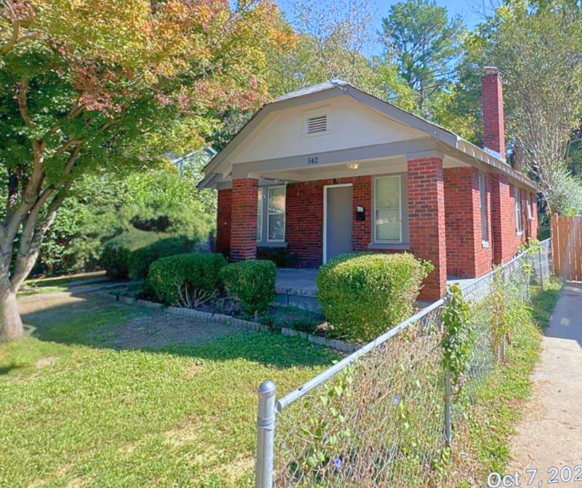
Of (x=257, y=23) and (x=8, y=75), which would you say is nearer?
(x=8, y=75)

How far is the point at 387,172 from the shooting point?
9812 millimetres

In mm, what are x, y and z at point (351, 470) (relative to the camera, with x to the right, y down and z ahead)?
(342, 1268, 2072)

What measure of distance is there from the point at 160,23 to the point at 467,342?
6.01 meters

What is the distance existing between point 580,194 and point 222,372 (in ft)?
65.7

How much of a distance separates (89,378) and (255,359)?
2113 mm

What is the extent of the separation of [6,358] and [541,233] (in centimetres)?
2859

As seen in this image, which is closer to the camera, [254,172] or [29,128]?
[29,128]

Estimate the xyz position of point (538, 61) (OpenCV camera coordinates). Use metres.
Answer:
(11.32, -8.37, 16.92)

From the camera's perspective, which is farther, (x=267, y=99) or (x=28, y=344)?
(x=267, y=99)

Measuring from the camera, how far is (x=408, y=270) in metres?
5.60

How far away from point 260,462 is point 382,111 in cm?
644

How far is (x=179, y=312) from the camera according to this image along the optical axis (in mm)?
7891

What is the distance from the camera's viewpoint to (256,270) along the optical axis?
6.91m

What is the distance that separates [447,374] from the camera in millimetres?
3014

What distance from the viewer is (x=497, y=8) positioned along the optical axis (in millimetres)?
19031

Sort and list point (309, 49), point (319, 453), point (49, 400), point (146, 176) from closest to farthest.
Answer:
point (319, 453) < point (49, 400) < point (146, 176) < point (309, 49)

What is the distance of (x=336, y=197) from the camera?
11086 millimetres

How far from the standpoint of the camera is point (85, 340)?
6352 millimetres

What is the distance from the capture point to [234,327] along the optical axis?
6801 millimetres

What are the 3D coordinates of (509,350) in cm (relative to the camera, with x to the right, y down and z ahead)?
(314, 152, 530)

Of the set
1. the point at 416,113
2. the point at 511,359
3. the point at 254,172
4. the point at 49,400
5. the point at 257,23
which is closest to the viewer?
the point at 49,400

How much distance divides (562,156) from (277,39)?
18.0 metres
